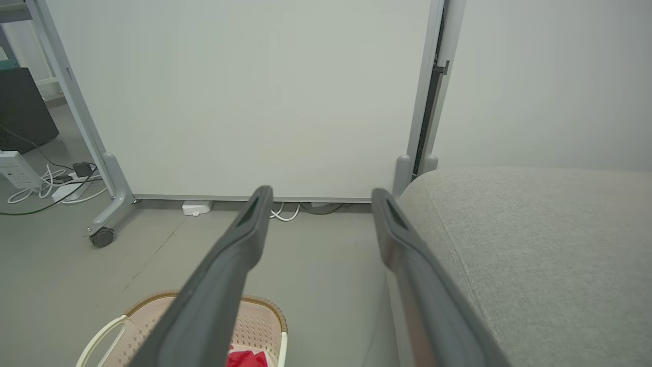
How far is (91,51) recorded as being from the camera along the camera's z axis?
63.3 centimetres

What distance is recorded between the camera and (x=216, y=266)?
0.07 metres

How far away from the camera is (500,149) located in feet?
2.35

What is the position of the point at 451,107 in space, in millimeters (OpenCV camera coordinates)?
(346, -202, 664)

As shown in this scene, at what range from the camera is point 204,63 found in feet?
2.10

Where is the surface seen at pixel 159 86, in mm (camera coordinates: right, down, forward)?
(-452, -264, 674)

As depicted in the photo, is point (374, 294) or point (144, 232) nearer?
point (374, 294)

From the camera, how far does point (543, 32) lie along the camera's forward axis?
552mm

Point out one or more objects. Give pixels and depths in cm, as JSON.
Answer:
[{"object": "seat", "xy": [534, 245], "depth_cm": 26.7}, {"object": "basket", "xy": [254, 326], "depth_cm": 46.2}]

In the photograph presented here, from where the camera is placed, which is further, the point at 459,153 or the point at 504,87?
the point at 459,153

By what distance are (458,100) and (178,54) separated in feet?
2.44

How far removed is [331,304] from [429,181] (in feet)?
1.24

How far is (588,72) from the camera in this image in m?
0.59

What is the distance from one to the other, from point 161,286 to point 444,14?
0.97m

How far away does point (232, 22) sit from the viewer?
1.928ft

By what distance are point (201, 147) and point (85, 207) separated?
62.0 cm

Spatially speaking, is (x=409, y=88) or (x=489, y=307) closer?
(x=489, y=307)

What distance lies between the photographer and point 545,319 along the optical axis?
20.3 cm
